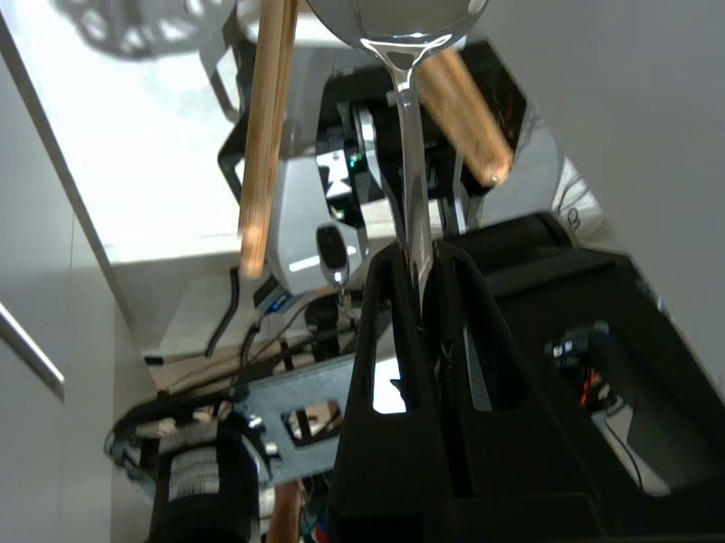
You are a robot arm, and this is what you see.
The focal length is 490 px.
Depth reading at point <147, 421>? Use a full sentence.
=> Looking through the camera, point <147, 421> is about 43.0 cm away.
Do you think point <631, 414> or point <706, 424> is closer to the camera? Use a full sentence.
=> From the camera's viewpoint, the closer of point <631, 414> and point <706, 424> is point <706, 424>.
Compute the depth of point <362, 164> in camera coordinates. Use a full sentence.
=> The distance from the camera to point <362, 164> is 80.6 cm.
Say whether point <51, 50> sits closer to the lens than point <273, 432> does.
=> No
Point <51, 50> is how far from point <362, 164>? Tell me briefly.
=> Straight-line distance, point <362, 164> to point <51, 50>: 48.8 cm.
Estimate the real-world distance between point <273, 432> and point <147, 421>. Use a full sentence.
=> Point <273, 432> and point <147, 421> are 10.8 cm apart.
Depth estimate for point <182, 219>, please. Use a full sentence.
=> The camera's distance to point <182, 219> comes out to 110.3 cm.
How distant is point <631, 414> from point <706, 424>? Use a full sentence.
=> The distance of point <706, 424> from point <631, 414> is about 9.9 cm.
